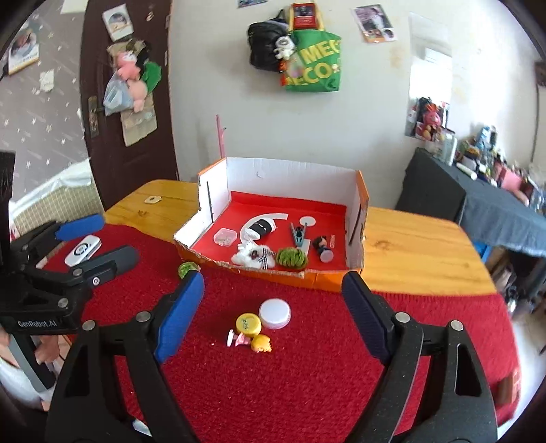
A straight line from the surface at (234, 122) to the surface at (232, 302) would be 138 centimetres long.
Depth-wise, the surface at (270, 132) exceeds the surface at (298, 384) by 117 centimetres.
Of the surface at (232, 302) and the surface at (234, 122), the camera is farther from the surface at (234, 122).
The surface at (385, 174) is at a depth of 123 centimetres.
